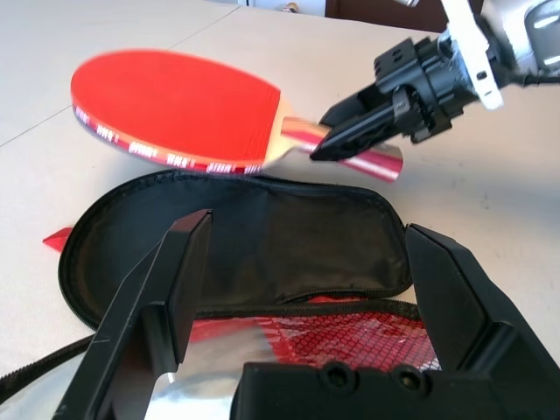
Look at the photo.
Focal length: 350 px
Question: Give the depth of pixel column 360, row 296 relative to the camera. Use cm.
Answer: 24.6cm

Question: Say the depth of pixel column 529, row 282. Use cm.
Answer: 26.6cm

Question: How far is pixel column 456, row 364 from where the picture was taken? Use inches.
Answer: 3.5in

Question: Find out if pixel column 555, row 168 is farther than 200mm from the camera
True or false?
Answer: true

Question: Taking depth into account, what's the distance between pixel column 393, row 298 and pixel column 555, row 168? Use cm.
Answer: 24.6cm

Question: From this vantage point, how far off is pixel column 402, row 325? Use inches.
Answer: 9.2in

